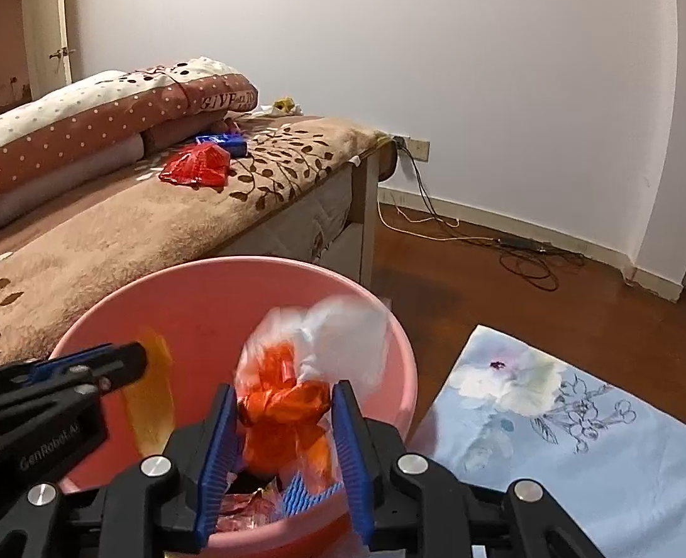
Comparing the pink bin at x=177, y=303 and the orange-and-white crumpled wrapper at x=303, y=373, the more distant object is the pink bin.
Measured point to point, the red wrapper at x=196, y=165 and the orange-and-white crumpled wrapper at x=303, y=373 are 453 millimetres apart.
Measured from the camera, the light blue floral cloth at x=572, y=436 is 201 millimetres away.
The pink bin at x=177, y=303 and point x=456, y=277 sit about 1117 millimetres from each other.
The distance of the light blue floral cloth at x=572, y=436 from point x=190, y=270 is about 299 millimetres.
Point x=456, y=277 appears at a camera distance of 1274 millimetres.
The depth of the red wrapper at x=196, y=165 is 484 millimetres.
